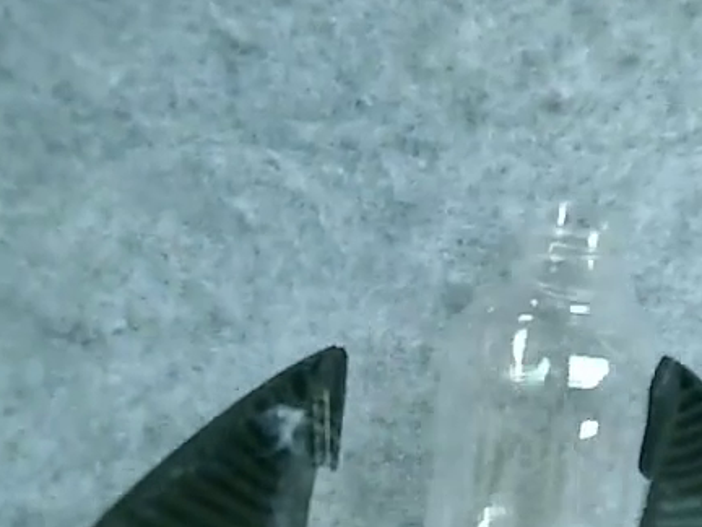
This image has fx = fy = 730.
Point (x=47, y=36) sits 0.14 m from the camera.
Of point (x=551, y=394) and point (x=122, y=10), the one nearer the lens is point (x=122, y=10).
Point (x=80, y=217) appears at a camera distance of 0.15 m.
